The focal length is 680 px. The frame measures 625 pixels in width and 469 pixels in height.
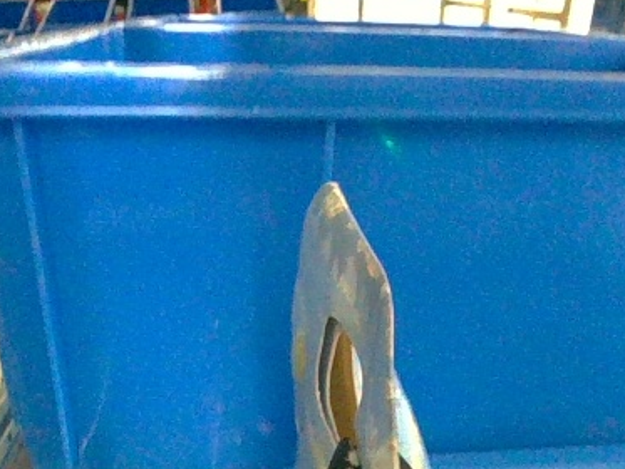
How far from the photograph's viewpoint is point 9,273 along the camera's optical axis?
245mm

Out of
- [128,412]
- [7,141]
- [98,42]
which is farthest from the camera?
[98,42]

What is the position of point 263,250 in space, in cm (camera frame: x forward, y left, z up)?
(24.8, 1.8, -0.6)

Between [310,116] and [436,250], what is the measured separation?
71 millimetres

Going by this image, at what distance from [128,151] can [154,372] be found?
8.9cm

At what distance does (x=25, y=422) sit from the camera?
0.27 m

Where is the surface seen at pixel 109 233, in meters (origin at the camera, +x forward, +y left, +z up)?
(0.242, 0.072, 0.000)

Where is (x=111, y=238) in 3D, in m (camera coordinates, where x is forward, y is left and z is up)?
(0.242, 0.072, -0.002)

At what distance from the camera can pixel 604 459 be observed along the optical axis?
284 millimetres

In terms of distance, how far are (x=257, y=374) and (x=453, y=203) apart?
0.332 ft

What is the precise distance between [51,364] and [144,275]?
54 millimetres

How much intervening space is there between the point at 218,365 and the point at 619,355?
0.17 metres

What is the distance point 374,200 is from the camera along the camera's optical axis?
245mm

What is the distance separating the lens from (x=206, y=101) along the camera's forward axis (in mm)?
222

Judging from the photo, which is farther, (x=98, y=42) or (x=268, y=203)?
(x=98, y=42)

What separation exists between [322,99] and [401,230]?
5.7 cm

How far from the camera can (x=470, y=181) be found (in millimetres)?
246

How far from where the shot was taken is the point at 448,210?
24.9cm

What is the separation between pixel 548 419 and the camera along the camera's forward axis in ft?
0.95

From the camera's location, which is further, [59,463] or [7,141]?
[59,463]

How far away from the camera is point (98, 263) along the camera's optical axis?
0.24m

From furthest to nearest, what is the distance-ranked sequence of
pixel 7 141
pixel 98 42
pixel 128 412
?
1. pixel 98 42
2. pixel 128 412
3. pixel 7 141
